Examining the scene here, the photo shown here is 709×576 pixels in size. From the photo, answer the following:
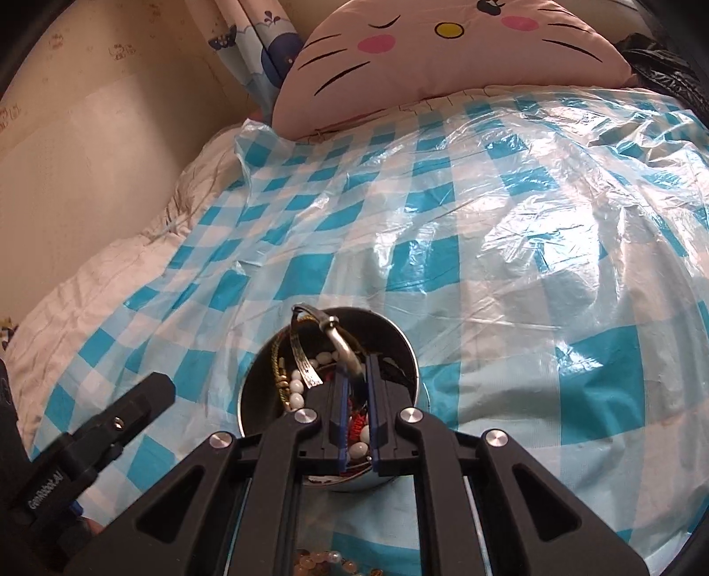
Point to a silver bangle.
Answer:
(339, 344)

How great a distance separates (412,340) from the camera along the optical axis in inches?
6.77

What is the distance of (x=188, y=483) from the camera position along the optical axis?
0.155 ft

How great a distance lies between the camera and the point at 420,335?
171mm

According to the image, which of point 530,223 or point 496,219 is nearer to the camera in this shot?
point 530,223

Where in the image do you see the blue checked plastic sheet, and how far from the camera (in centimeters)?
(509, 275), 16.2 centimeters

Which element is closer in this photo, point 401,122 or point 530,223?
point 530,223

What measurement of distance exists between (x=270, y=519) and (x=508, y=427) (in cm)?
11.8

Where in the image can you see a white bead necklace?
(296, 392)

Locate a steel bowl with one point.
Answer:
[400, 341]

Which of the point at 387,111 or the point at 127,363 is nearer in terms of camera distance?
the point at 127,363

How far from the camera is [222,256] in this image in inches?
15.49

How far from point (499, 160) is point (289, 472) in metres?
0.364

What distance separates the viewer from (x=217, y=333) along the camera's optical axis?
10.13 inches

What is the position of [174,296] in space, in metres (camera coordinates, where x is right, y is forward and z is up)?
(-0.262, 0.331, 0.001)

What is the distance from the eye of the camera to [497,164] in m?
0.272

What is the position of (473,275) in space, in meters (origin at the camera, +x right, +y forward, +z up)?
(0.081, 0.176, 0.015)

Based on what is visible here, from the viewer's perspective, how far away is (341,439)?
7.1 cm

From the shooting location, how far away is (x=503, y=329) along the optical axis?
14.3 centimetres

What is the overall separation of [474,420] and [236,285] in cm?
28.1

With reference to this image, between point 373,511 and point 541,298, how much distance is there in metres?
0.154
